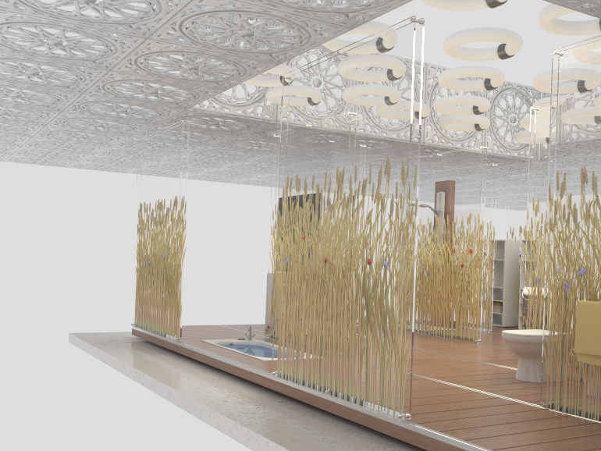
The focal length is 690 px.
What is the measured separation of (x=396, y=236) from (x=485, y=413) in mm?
1391

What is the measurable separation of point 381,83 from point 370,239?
3.51 ft

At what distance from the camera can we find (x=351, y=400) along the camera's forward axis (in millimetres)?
4847

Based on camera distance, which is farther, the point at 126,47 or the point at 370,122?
the point at 126,47

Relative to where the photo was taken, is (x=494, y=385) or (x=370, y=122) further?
(x=494, y=385)

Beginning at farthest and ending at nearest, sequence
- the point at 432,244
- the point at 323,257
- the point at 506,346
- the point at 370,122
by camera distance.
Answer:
the point at 432,244 > the point at 506,346 > the point at 323,257 > the point at 370,122

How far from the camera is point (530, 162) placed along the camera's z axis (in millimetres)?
6796

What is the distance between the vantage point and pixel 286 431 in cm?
470

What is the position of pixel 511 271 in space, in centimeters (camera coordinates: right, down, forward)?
(356, 78, 1159)

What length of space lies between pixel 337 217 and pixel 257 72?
86.7 inches

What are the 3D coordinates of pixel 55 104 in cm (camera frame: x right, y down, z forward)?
(-298, -146, 855)

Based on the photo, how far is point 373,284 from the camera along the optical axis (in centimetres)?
470

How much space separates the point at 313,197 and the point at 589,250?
6.78ft

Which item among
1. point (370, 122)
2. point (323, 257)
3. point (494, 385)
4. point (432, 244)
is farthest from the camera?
point (432, 244)

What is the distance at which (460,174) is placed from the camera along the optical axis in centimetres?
948

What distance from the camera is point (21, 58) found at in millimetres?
6570

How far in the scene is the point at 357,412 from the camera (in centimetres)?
482

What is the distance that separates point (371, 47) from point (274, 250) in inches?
166

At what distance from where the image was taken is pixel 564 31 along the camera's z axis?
230 inches

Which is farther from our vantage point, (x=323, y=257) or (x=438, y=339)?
(x=438, y=339)

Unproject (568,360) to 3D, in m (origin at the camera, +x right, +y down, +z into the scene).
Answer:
(1.87, 0.94, 4.76)

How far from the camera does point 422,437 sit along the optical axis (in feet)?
13.8

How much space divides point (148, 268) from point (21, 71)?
9.95 feet
